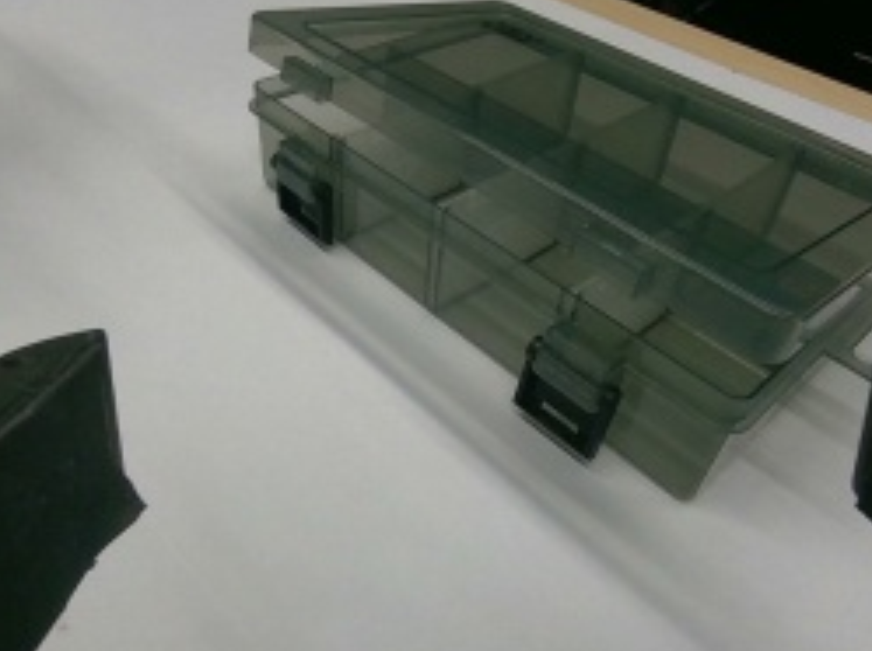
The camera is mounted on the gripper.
1. Grasp planning: width of the box at <653, 243>? Answer in a sentence.
To fit around the box at <653, 243>, the fingers should spread 20.2 cm.
2. Let me know the depth of the box at <653, 243>. Answer in a sentence.
The estimated depth of the box at <653, 243> from the camera is 17.0 cm.
